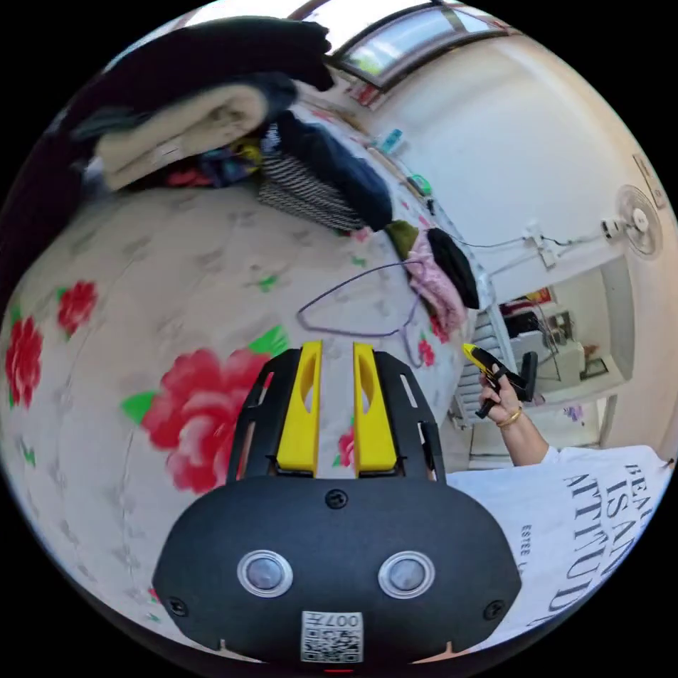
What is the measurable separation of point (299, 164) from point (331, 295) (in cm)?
30.4

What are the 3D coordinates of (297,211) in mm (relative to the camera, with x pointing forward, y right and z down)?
(443, -104, -318)

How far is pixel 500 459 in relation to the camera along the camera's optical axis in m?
2.113

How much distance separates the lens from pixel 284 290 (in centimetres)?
37.1

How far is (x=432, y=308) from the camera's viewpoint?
0.674 metres

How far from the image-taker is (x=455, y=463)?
219.3 cm

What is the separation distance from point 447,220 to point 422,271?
130.1 cm

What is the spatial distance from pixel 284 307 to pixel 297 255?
0.141 meters

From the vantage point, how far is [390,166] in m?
1.188

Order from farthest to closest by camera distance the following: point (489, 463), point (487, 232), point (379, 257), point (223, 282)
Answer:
point (489, 463), point (487, 232), point (379, 257), point (223, 282)

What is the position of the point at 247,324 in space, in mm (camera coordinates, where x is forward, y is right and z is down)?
(310, -150, -25)

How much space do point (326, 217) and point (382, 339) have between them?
34.8 cm

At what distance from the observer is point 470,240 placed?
4.522 feet

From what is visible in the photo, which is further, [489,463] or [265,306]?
[489,463]

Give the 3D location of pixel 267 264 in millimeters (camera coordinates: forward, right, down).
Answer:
(368, -140, -146)

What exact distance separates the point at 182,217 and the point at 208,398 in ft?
1.154

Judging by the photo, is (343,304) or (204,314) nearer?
(204,314)

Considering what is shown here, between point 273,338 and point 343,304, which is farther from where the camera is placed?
point 343,304

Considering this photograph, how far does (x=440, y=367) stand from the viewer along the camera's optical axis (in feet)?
2.052

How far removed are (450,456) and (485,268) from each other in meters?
2.288

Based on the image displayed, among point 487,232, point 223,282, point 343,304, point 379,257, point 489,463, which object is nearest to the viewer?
point 223,282

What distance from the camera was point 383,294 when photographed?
551 mm

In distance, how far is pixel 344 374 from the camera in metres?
0.387
